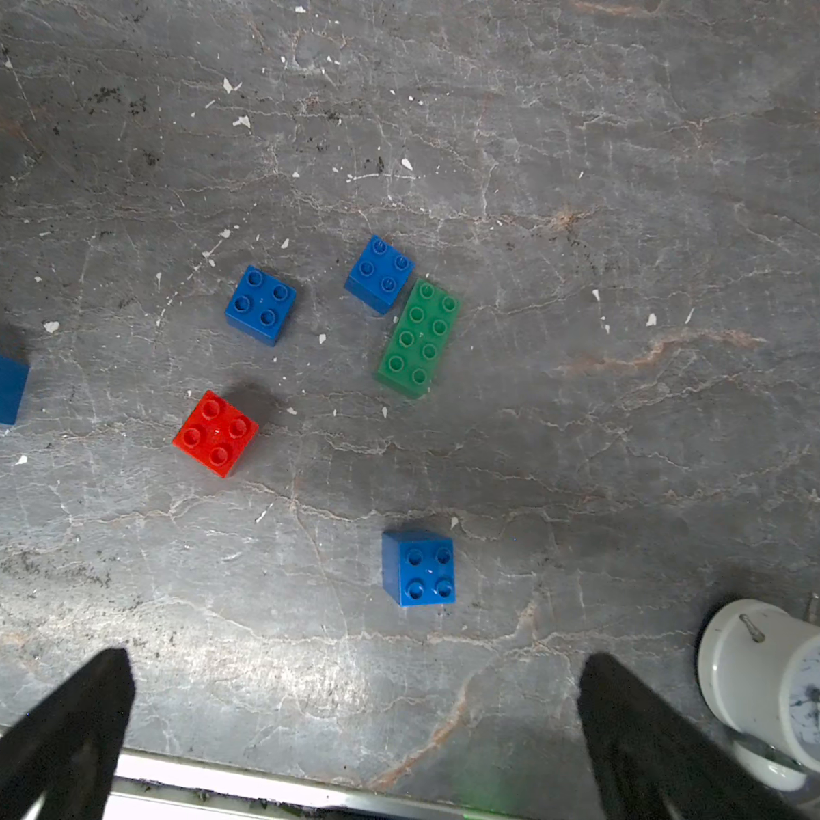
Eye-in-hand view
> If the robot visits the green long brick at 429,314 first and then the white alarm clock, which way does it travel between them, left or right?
right
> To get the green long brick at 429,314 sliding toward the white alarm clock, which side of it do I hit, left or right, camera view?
left
